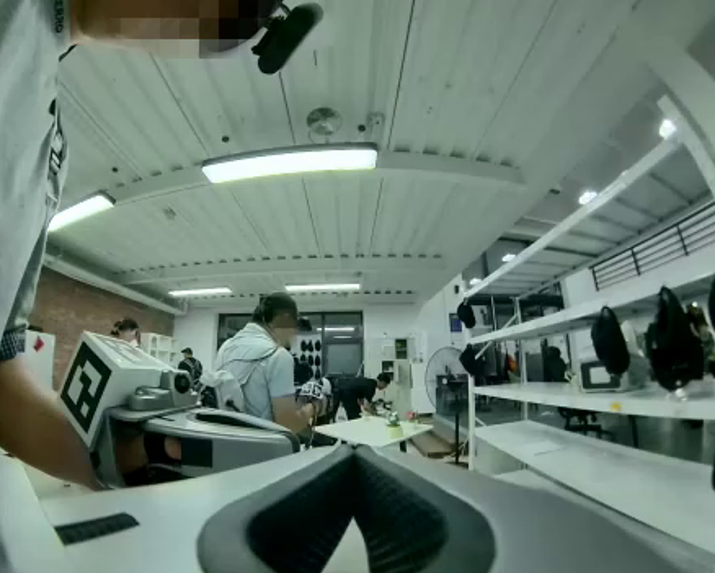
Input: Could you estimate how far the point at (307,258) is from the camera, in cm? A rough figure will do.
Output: Looks like 371cm.
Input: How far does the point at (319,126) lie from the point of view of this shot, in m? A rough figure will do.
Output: Roughly 1.26m from the viewpoint.
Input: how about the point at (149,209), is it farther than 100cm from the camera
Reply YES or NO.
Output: YES
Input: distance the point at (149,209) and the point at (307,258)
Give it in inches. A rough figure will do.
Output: Around 86in, point to point.
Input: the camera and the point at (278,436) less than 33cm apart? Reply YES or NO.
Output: YES
